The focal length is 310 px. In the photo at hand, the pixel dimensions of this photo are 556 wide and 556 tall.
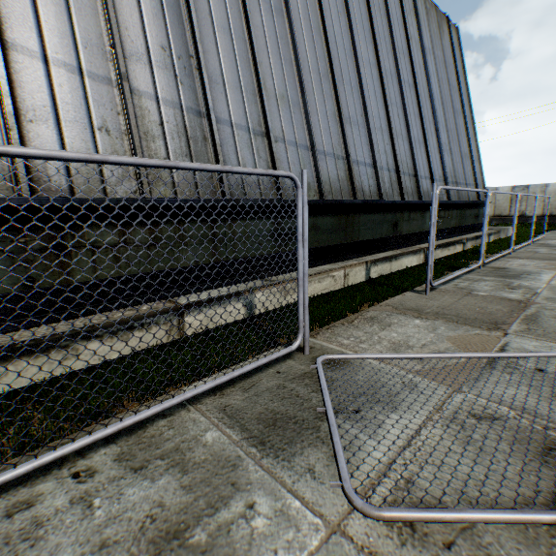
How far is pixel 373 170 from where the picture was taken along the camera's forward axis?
9.51 metres

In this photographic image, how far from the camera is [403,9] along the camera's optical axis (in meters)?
12.1

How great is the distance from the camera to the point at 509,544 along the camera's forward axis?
1.68 metres

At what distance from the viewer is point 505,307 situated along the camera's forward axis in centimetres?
556

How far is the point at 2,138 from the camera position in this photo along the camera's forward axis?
11.9ft

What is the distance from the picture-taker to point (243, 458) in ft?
7.46

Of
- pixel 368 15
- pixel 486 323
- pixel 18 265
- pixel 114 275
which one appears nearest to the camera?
pixel 18 265

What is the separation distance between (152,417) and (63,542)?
108cm

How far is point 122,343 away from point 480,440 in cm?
389

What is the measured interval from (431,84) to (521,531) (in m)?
16.3

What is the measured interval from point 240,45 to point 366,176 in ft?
15.7

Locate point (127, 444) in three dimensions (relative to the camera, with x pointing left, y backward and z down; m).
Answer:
(1.19, -2.43, 1.31)

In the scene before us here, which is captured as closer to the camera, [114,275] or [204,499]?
[204,499]

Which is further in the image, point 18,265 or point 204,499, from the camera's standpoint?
point 18,265

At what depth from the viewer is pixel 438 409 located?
2.81 metres

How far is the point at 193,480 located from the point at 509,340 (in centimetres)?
423

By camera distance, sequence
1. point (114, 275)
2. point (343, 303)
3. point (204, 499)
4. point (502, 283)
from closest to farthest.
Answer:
point (204, 499), point (114, 275), point (343, 303), point (502, 283)

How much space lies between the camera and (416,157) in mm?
11748

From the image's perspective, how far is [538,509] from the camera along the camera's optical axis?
1.82 metres

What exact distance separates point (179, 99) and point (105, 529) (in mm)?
5790

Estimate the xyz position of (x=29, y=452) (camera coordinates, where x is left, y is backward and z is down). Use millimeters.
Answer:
(1919, -2353, 1348)

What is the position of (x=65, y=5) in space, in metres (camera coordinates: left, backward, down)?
(2.99, -4.22, -3.83)

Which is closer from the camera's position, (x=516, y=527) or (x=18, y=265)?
(x=516, y=527)
